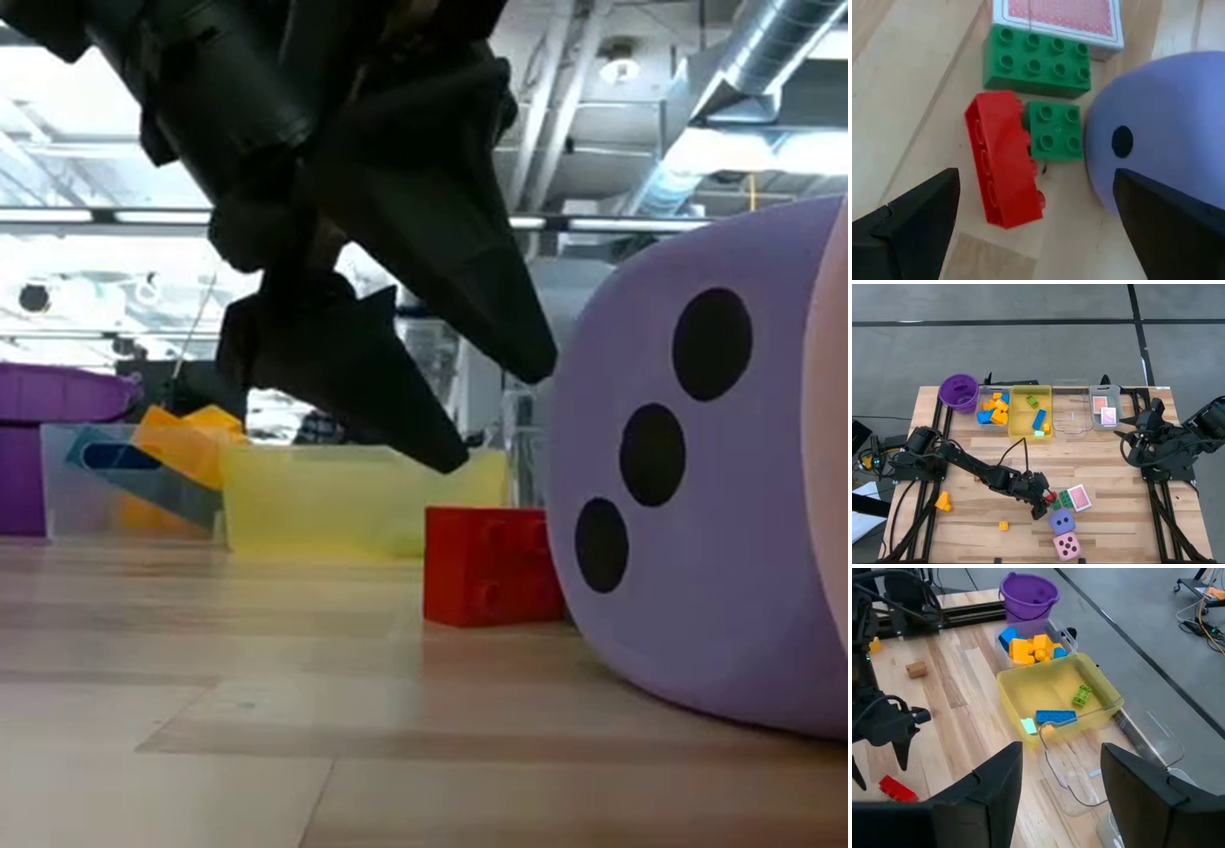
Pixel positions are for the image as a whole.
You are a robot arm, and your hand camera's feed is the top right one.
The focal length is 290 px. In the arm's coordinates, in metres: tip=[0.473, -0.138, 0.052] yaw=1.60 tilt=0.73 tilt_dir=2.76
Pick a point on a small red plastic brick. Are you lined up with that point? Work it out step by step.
Small red plastic brick: at (1002, 172)
Where the gripper would land if it went straight down: (1018, 188)
Error right in the picture ≈ -0.008 m
Error up in the picture ≈ 0.006 m
Picture right, in the arm's axes = (cos(yaw), sin(yaw)) = (cos(1.60), sin(1.60)) = (-0.029, 1.000)
Picture up, in the arm's axes = (-sin(yaw), cos(yaw)) = (-1.000, -0.029)
Move = error right × picture right + error up × picture up = -0.008 × (-0.029, 1.000) + 0.006 × (-1.000, -0.029) = (-0.006, -0.008) m
Goal = tip + move = (0.473, -0.138) + (-0.006, -0.008) = (0.467, -0.146) m
Length of the move = √((-0.006)² + (-0.008)²) = 0.010 m
Lined up (within 0.02 m)? 0.010 < 0.02, so yes
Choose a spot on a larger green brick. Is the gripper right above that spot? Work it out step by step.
Larger green brick: at (1038, 56)
Where the gripper would land if it went straight down: (1018, 188)
Error right in the picture ≈ 0.015 m
Error up in the picture ≈ 0.077 m
Picture right, in the arm's axes = (cos(yaw), sin(yaw)) = (cos(1.60), sin(1.60)) = (-0.029, 1.000)
Picture up, in the arm's axes = (-sin(yaw), cos(yaw)) = (-1.000, -0.029)
Move = error right × picture right + error up × picture up = 0.015 × (-0.029, 1.000) + 0.077 × (-1.000, -0.029) = (-0.077, 0.013) m
Goal = tip + move = (0.473, -0.138) + (-0.077, 0.013) = (0.396, -0.125) m
Length of the move = √((-0.077)² + 0.013²) = 0.078 m
Lined up (within 0.02 m)? 0.078 ≥ 0.02, so no
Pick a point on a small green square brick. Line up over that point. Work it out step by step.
Small green square brick: at (1056, 130)
Where the gripper would land if it went straight down: (1018, 188)
Error right in the picture ≈ 0.026 m
Error up in the picture ≈ 0.033 m
Picture right, in the arm's axes = (cos(yaw), sin(yaw)) = (cos(1.60), sin(1.60)) = (-0.029, 1.000)
Picture up, in the arm's axes = (-sin(yaw), cos(yaw)) = (-1.000, -0.029)
Move = error right × picture right + error up × picture up = 0.026 × (-0.029, 1.000) + 0.033 × (-1.000, -0.029) = (-0.034, 0.025) m
Goal = tip + move = (0.473, -0.138) + (-0.034, 0.025) = (0.439, -0.113) m
Length of the move = √((-0.034)² + 0.025²) = 0.042 m
Lined up to begin with (within 0.02 m)? 0.042 ≥ 0.02, so no
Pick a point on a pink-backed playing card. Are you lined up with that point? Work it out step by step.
Pink-backed playing card: at (1056, 3)
Where the gripper would land if it went straight down: (1018, 188)
Error right in the picture ≈ 0.028 m
Error up in the picture ≈ 0.118 m
Picture right, in the arm's axes = (cos(yaw), sin(yaw)) = (cos(1.60), sin(1.60)) = (-0.029, 1.000)
Picture up, in the arm's axes = (-sin(yaw), cos(yaw)) = (-1.000, -0.029)
Move = error right × picture right + error up × picture up = 0.028 × (-0.029, 1.000) + 0.118 × (-1.000, -0.029) = (-0.119, 0.025) m
Goal = tip + move = (0.473, -0.138) + (-0.119, 0.025) = (0.354, -0.113) m
Length of the move = √((-0.119)² + 0.025²) = 0.122 m
Lined up (within 0.02 m)? 0.122 ≥ 0.02, so no
